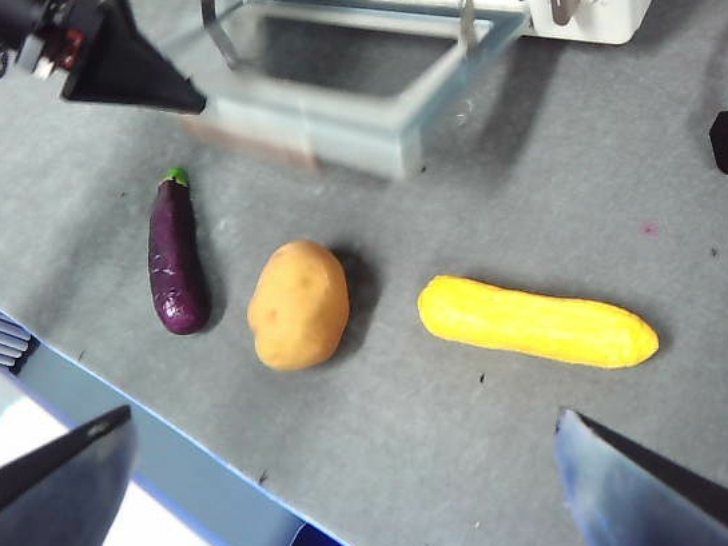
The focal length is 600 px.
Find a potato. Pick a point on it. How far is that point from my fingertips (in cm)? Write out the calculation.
Where the fingertips would meet: at (348, 421), depth ≈ 13.4 cm
Potato: at (297, 306), depth ≈ 37.8 cm
Ahead = object depth − fingertip depth = 37.8 − 13.4 = 24.4 cm
Right of the fingertips ≈ -3.2 cm
Down from the fingertips ≈ -2.5 cm
Distance = √(ahead² + right² + down²) = √(24.4² + (-3.2)² + (-2.5)²) = 24.7 cm
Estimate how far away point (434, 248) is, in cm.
41.5
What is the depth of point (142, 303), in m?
0.512
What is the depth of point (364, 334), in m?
0.415
